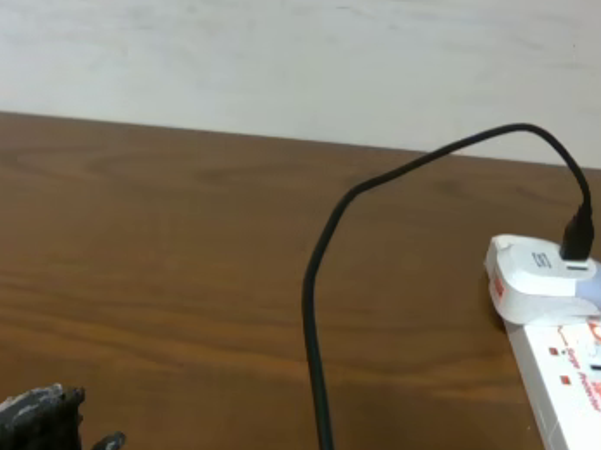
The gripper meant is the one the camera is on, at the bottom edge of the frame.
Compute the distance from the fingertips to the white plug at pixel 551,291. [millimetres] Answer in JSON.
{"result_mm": 274}

